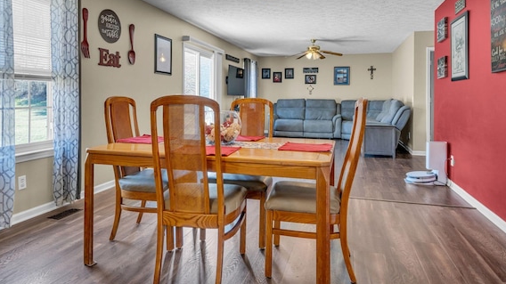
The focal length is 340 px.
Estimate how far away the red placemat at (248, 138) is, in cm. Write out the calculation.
Edges: (236, 137), (262, 139)
Actual span ≈ 19.7 cm
Span in pixels = √((262 − 236)² + (139 − 137)²) = 26 px
Depth = focal length × actual span ÷ span in pixels = 340 × 19.7 ÷ 26 = 257.6 cm
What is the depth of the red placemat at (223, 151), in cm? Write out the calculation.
Edges: (205, 147), (241, 148)
Actual span ≈ 20.4 cm
Span in pixels = √((241 − 205)² + (148 − 147)²) = 36 px
Depth = focal length × actual span ÷ span in pixels = 340 × 20.4 ÷ 36 = 192.7 cm
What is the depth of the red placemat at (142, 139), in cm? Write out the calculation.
Edges: (118, 139), (163, 140)
Actual span ≈ 32.0 cm
Span in pixels = √((163 − 118)² + (140 − 139)²) = 45 px
Depth = focal length × actual span ÷ span in pixels = 340 × 32.0 ÷ 45 = 241.8 cm
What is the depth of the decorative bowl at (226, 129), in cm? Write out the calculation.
Edges: (205, 127), (241, 127)
Actual span ≈ 23.8 cm
Span in pixels = 241 − 205 = 36 px
Depth = focal length × actual span ÷ span in pixels = 340 × 23.8 ÷ 36 = 224.8 cm
